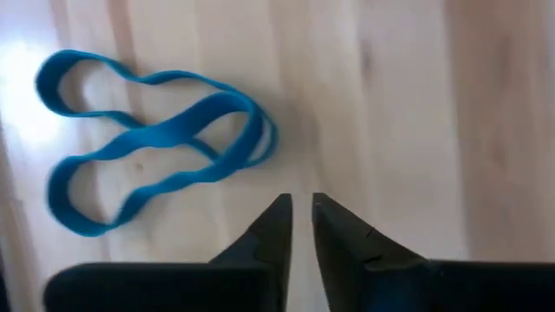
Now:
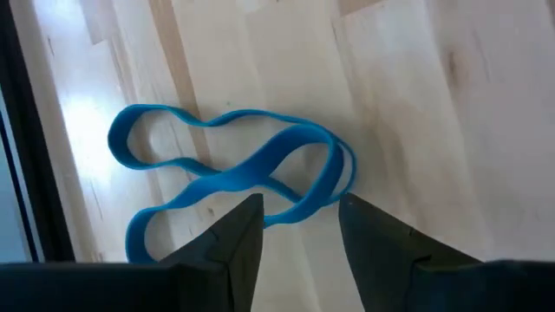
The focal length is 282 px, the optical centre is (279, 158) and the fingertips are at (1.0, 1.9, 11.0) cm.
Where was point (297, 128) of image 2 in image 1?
[225, 95]
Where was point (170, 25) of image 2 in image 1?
out of view
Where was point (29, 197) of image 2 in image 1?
out of view
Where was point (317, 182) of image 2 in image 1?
[233, 143]
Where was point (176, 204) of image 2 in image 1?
[103, 154]
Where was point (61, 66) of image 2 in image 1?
out of view
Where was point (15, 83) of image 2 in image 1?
out of view
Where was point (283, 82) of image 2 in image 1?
[219, 50]
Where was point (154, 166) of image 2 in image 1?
[85, 116]
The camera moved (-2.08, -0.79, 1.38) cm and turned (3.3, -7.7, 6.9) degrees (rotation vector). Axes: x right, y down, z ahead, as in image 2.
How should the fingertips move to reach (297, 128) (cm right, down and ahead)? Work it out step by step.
In image 1: (225, 95)
Lens distortion: small
Without the rotation = (225, 95) rotated by (-3.3, 7.7, -6.9) degrees = (258, 117)
Shift in x = 258 - 297 = -39 px
Pixels from centre = 258 - 279 = -21 px
Depth = (focal length * move right - pixels from centre * move ahead) / shift = (282 * (-2.08) - (-21) * 1.38) / (-39) = (-586.56 - (-28.98)) / (-39) = -557.58 / (-39) = 14.3 cm
Right of the camera = (x - centre x) * depth / focal length = (297 - 279) * 14.3 / 282 = 0.9 cm
Down from the camera = (y - centre y) * depth / focal length = (128 - 158) * 14.3 / 282 = -1.5 cm
From the fingertips = (right, down, depth) - fingertips = (0.9, -1.5, 14.3) - (1.0, 1.9, 11.0) = (-0.1, -3.4, 3.3) cm
Between the fingers? no
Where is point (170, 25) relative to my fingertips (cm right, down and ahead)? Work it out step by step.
In image 1: out of view, so can't triangulate
Estimated depth: about 17.5 cm
Right of the camera = (x - centre x) * depth / focal length = (170 - 279) * 17.5 / 282 = -6.8 cm
Down from the camera = (y - centre y) * depth / focal length = (25 - 158) * 17.5 / 282 = -8.3 cm
From the fingertips = (right, down, depth) - fingertips = (-6.8, -8.3, 17.5) - (1.0, 1.9, 11.0) = (-7.8, -10.2, 6.5) cm
Between the fingers? no
